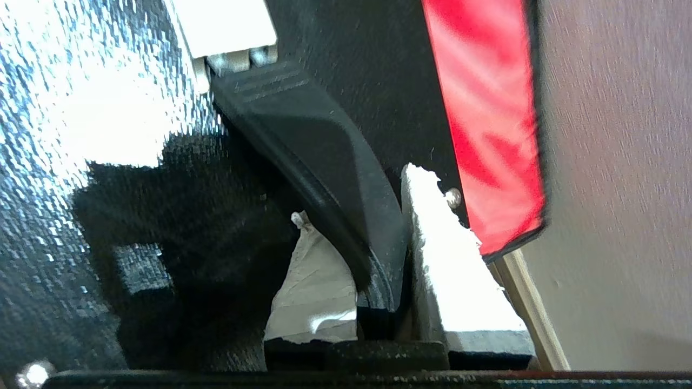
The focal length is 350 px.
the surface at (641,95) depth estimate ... 24.5 centimeters
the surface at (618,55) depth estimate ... 24.5 centimeters
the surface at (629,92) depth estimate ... 25.1 centimeters
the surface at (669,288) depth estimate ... 30.2 centimeters
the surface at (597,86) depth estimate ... 26.6 centimeters
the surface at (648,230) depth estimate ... 29.1 centimeters
